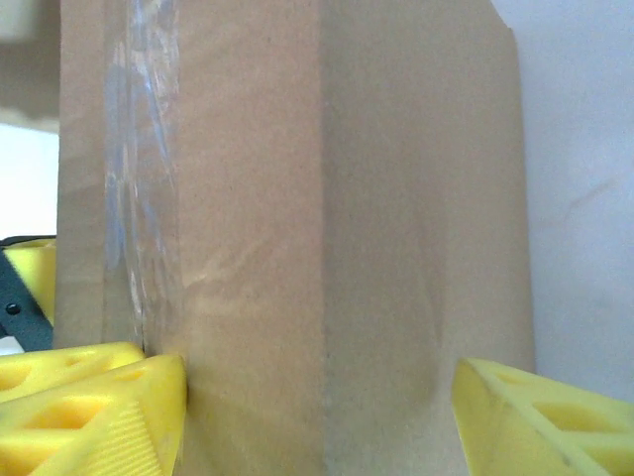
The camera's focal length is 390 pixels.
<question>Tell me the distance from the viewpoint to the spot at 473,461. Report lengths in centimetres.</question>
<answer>8.5 centimetres</answer>
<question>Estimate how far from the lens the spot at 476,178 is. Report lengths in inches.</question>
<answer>5.4 inches</answer>
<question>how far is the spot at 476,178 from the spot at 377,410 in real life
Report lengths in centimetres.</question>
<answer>9.3 centimetres</answer>
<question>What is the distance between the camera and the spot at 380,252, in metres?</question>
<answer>0.083 metres</answer>
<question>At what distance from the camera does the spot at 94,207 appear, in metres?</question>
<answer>0.116 metres</answer>
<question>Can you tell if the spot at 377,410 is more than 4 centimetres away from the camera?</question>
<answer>yes</answer>
